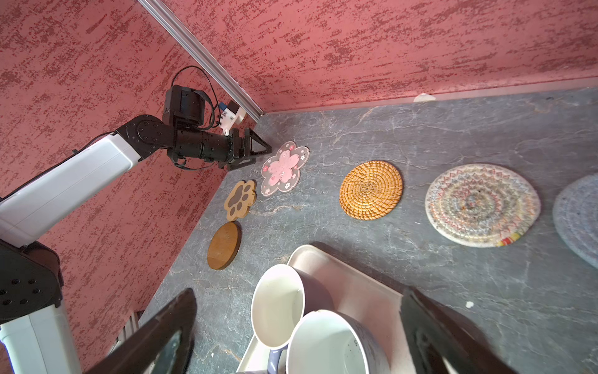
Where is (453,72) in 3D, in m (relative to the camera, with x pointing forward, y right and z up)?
(0.346, 0.261, 0.169)

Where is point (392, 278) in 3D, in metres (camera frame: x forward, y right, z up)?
(0.280, 0.130, -0.121)

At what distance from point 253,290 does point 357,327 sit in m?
0.266

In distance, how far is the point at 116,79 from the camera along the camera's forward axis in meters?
0.540

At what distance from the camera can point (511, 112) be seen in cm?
28.8

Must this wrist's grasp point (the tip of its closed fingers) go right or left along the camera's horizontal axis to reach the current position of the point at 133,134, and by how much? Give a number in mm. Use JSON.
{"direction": "left", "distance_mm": 270}

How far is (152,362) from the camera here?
0.226 ft

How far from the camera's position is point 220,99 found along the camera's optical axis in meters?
0.729

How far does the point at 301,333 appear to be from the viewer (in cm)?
21.6

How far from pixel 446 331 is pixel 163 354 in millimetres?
99

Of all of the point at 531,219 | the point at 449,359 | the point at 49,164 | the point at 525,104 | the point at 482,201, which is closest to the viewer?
the point at 449,359

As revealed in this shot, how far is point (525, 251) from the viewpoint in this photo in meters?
0.219

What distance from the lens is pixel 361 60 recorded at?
0.410 metres

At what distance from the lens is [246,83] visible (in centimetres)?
69.7

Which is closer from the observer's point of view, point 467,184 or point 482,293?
point 482,293

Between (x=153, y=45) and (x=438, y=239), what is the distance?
78.0 centimetres

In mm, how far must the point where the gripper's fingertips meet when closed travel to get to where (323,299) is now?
214

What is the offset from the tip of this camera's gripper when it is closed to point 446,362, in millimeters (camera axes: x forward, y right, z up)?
(-24, 52, -7)

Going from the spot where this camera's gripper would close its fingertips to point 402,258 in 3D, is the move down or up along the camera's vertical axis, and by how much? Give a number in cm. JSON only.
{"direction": "down", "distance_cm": 4.7}

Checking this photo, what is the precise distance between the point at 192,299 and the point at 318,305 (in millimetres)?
205

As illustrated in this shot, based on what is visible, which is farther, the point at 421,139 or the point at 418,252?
the point at 421,139

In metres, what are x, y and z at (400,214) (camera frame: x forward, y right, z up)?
(0.313, 0.156, -0.046)

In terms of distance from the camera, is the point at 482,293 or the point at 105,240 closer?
the point at 482,293

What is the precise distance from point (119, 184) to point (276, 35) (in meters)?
0.549

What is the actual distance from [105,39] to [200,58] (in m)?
0.222

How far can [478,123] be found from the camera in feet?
1.009

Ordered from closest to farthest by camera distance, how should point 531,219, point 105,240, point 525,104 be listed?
point 531,219
point 525,104
point 105,240
